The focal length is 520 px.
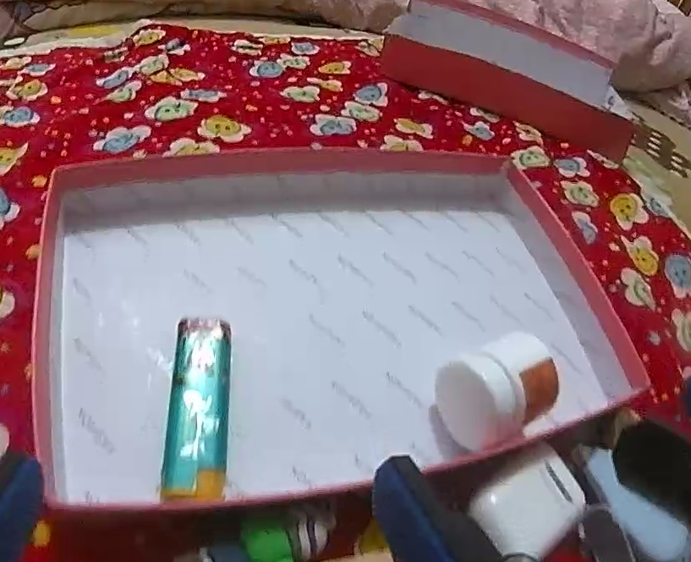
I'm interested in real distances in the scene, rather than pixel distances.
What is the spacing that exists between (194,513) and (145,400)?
52 millimetres

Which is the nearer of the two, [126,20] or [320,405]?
[320,405]

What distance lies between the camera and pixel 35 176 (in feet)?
0.910

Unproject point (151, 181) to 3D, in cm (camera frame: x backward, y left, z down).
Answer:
(-25.4, 9.9, -5.3)

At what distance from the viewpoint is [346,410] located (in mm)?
217

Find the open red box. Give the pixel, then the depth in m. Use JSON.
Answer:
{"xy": [578, 287], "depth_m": 0.288}

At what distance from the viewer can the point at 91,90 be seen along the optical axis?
396 millimetres

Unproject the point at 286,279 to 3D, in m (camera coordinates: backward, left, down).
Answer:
(-0.256, 0.029, -0.001)

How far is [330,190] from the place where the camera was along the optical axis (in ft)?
0.972

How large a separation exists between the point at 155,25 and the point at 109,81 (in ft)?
0.475

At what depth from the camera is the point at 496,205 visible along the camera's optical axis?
0.345 m

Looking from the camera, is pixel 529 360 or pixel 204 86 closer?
pixel 529 360

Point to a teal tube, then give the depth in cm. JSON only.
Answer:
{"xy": [196, 409], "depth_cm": 18.7}

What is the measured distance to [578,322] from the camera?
0.943ft

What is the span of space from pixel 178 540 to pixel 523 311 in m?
0.216

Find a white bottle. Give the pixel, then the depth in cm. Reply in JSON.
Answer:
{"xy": [493, 388], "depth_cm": 19.5}

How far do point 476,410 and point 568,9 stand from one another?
87.4 centimetres

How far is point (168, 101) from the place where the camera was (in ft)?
1.195

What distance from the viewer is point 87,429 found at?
0.178m
